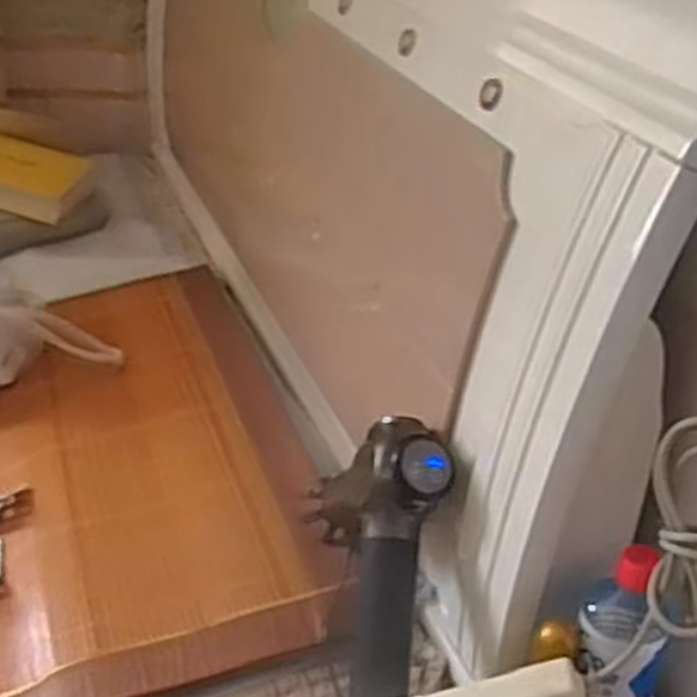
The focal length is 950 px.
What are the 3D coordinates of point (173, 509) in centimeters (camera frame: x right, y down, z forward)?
(-19.1, 17.8, 102.5)

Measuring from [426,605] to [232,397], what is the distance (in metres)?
0.416

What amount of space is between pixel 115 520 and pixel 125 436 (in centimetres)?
16.6

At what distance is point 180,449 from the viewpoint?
3.693 feet

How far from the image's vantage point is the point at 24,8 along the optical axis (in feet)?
6.478

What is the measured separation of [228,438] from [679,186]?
2.219ft

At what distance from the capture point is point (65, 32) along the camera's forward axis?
2.044 meters

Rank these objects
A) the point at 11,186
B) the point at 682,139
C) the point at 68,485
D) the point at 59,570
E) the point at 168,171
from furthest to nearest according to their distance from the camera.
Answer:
the point at 168,171 > the point at 11,186 > the point at 68,485 > the point at 59,570 > the point at 682,139

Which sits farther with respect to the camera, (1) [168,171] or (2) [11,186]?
(1) [168,171]

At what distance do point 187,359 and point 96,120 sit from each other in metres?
0.956

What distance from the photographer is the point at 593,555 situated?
30.46 inches

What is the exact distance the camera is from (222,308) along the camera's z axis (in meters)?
1.403

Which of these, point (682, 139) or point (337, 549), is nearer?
point (682, 139)

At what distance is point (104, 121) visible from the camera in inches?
81.74

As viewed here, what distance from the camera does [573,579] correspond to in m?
0.782

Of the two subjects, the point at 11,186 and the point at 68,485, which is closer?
the point at 68,485

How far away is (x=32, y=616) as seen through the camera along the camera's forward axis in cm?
91.0

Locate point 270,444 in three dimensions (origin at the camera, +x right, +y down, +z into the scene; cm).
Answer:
(-9.3, 11.8, 112.7)

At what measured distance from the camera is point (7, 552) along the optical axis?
1000mm

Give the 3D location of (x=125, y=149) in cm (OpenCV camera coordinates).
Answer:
(-47.2, -41.3, 209.4)

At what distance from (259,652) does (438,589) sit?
0.190 metres

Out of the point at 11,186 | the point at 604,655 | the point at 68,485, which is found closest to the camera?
the point at 604,655

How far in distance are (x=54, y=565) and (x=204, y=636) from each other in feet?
0.657
